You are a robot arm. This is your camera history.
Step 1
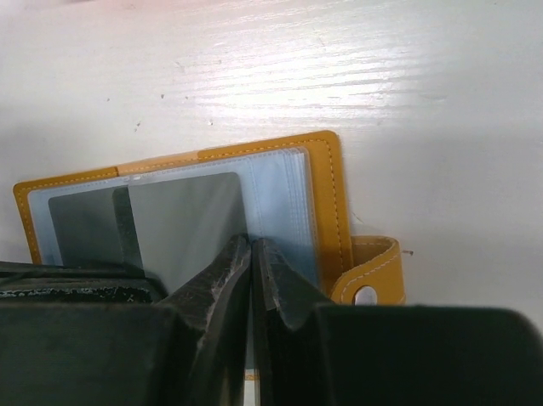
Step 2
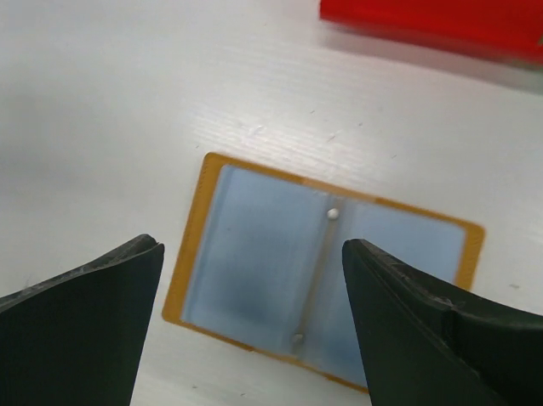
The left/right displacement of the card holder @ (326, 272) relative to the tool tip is 40 mm to the right.
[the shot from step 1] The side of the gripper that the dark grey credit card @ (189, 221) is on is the left.
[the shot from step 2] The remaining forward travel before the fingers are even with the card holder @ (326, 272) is 19 mm.
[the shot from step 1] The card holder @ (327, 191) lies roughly 38 mm from the fingertips.
